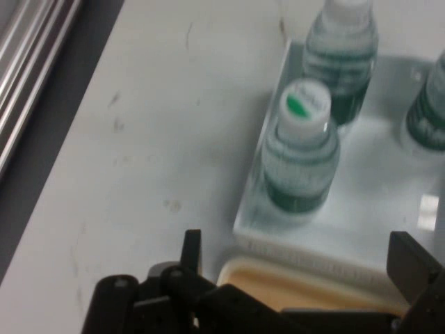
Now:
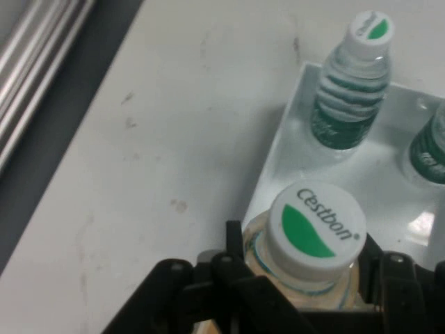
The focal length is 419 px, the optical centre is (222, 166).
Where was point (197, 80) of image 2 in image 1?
[180, 74]
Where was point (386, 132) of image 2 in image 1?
[380, 107]
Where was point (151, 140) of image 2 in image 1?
[139, 140]
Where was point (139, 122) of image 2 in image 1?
[124, 124]
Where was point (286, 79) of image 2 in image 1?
[271, 64]
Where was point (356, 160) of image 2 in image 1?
[352, 138]
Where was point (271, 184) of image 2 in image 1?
hidden
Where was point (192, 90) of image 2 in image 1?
[177, 85]
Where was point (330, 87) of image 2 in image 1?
[315, 60]
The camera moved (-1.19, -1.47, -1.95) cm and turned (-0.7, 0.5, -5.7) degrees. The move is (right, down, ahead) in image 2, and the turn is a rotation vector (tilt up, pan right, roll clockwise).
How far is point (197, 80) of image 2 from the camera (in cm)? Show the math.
Same point in image 1: (180, 74)
Lens distortion: small
With the camera's turn undone = (180, 74) rotated by (0.7, -0.5, 5.7) degrees = (186, 65)
Parallax in y = 65 - 80 = -15 px
Pixels from centre = 65 - 166 = -101 px
Depth = (focal length * move down - pixels from centre * move ahead) / parallax = (419 * (-1.47) - (-101) * (-1.95)) / (-15) = (-615.93 - 196.95) / (-15) = -812.88 / (-15) = 54.2 cm
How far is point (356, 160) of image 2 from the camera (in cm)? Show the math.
Same point in image 1: (352, 138)
Lens distortion: small
With the camera's turn undone = (352, 138) rotated by (0.7, -0.5, 5.7) degrees = (350, 146)
Parallax in y = 146 - 160 = -14 px
Pixels from centre = 146 - 166 = -20 px
Depth = (focal length * move down - pixels from centre * move ahead) / parallax = (419 * (-1.47) - (-20) * (-1.95)) / (-14) = (-615.93 - 39) / (-14) = -654.93 / (-14) = 46.8 cm
